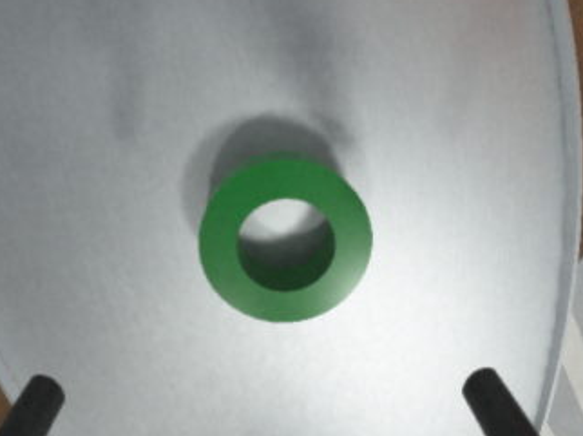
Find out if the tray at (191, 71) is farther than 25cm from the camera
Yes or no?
no
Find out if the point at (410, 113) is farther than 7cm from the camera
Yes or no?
yes
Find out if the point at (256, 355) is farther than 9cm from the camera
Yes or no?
yes
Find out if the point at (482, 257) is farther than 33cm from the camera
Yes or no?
no
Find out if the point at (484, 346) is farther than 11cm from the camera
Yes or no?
yes
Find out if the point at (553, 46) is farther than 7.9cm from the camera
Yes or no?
yes
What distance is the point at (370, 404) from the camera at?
I'd estimate 18.3cm.
